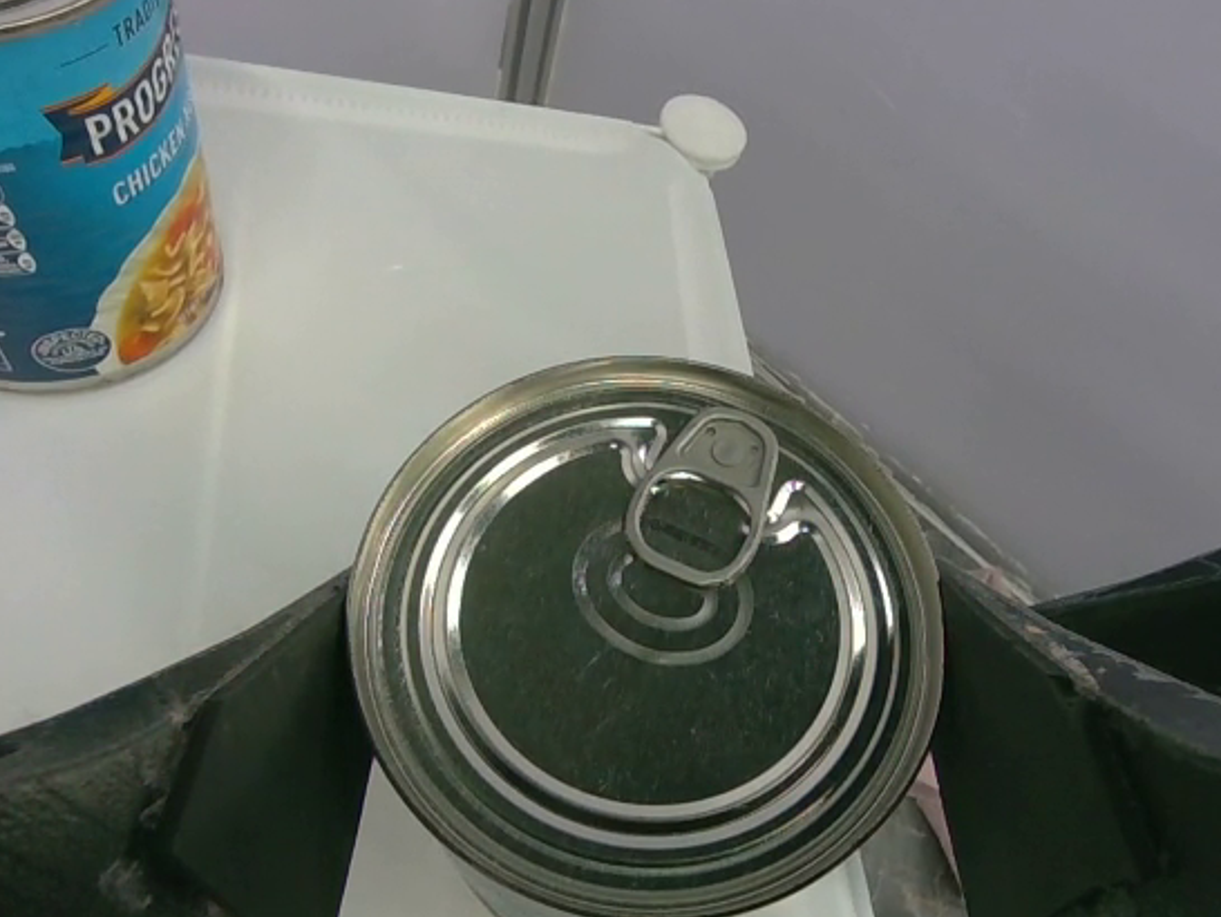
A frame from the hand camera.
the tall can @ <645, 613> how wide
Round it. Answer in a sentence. To grasp the tall can @ <645, 613>, the gripper must open about 7 centimeters.
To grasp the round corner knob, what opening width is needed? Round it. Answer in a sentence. Side to side, the width of the round corner knob is about 4 centimeters.
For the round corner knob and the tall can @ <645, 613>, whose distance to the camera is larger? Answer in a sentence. When the round corner knob and the tall can @ <645, 613> are compared by camera distance, the farther is the round corner knob.
